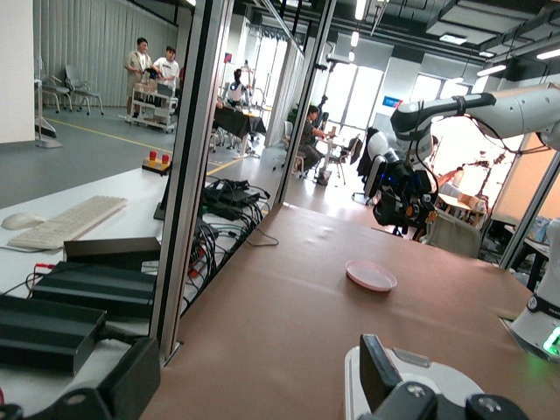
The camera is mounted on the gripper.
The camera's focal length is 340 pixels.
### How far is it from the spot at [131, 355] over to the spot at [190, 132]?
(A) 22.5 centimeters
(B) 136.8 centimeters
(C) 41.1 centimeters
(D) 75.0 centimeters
(C) 41.1 centimeters

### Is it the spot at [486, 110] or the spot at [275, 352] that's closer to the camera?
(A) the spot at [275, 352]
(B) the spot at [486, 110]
(A) the spot at [275, 352]

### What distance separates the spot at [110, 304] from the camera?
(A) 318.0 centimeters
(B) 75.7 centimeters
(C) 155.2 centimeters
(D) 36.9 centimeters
(B) 75.7 centimeters

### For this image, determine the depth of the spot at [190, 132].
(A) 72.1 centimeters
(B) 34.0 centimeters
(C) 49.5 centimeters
(C) 49.5 centimeters

